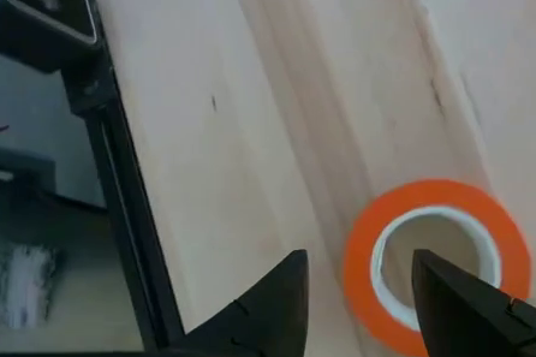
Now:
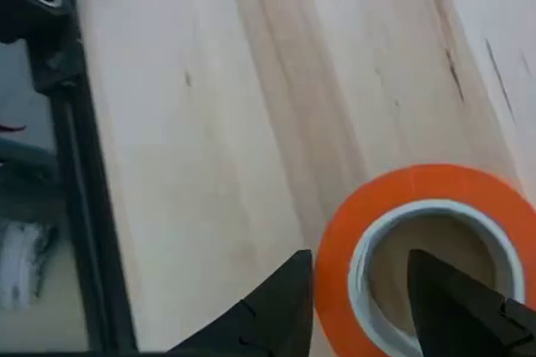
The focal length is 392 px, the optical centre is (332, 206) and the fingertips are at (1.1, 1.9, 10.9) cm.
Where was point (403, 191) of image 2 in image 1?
[409, 200]
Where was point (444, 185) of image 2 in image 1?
[438, 195]
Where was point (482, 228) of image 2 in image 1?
[469, 228]
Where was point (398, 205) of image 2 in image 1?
[403, 209]
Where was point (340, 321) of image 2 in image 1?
[363, 298]
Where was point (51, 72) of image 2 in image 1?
[86, 98]
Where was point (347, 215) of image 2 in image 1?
[368, 219]
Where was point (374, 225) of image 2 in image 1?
[385, 225]
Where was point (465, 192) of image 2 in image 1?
[454, 200]
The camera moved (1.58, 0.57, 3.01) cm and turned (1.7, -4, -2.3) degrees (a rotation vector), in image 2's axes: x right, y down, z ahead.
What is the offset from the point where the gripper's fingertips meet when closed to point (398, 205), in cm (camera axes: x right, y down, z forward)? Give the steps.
Same point in image 1: (403, 209)
Lens distortion: small
Corrected for the turn = (403, 209) rotated by (-1.7, 4, 2.3) degrees = (431, 224)
Parallax in x = 431 - 398 = 33 px
Pixels from centre = 431 - 332 = 99 px
Depth = (focal length * move right - pixels from centre * move ahead) / parallax = (392 * 1.58 - 99 * 3.01) / 33 = (619.36 - 297.99) / 33 = 321.37 / 33 = 9.7 cm
Right of the camera = (x - centre x) * depth / focal length = (398 - 332) * 9.7 / 392 = 1.6 cm
Down from the camera = (y - centre y) * depth / focal length = (205 - 206) * 9.7 / 392 = 0.0 cm
Offset = (right, down, depth) - fingertips = (1.6, 0.0, 9.7) - (1.1, 1.9, 10.9) = (0.5, -1.9, -1.2) cm
Between the fingers? no
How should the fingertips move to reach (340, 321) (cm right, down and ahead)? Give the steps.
Same point in image 1: (363, 298)
Lens distortion: small
Corrected for the turn = (363, 298) rotated by (-1.7, 4, 2.3) degrees = (387, 313)
Parallax in x = 387 - 340 = 47 px
Pixels from centre = 387 - 332 = 55 px
Depth = (focal length * move right - pixels from centre * move ahead) / parallax = (392 * 1.58 - 55 * 3.01) / 47 = (619.36 - 165.55) / 47 = 453.81 / 47 = 9.7 cm
Right of the camera = (x - centre x) * depth / focal length = (340 - 332) * 9.7 / 392 = 0.2 cm
Down from the camera = (y - centre y) * depth / focal length = (321 - 206) * 9.7 / 392 = 2.8 cm
Offset = (right, down, depth) - fingertips = (0.2, 2.8, 9.7) - (1.1, 1.9, 10.9) = (-0.9, 0.9, -1.2) cm
Between the fingers? yes
